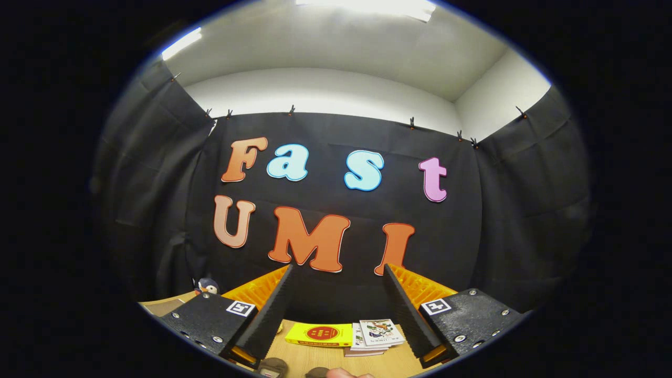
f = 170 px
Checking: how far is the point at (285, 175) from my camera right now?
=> I'd estimate 90.3 cm.
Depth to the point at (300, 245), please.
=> Looks like 79.2 cm.
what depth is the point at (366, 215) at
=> That's 83.9 cm.
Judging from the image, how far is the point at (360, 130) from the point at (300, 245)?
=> That's roughly 83.7 cm.
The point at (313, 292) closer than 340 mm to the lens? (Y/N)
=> N
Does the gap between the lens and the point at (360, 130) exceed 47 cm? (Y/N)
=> Y
